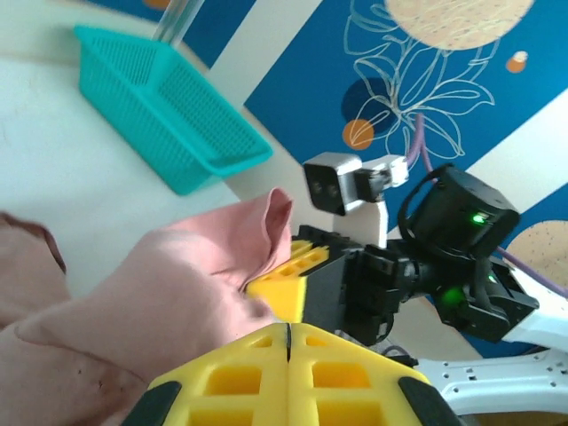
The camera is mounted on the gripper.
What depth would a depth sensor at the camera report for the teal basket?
794 millimetres from the camera.
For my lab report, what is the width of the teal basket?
349 millimetres
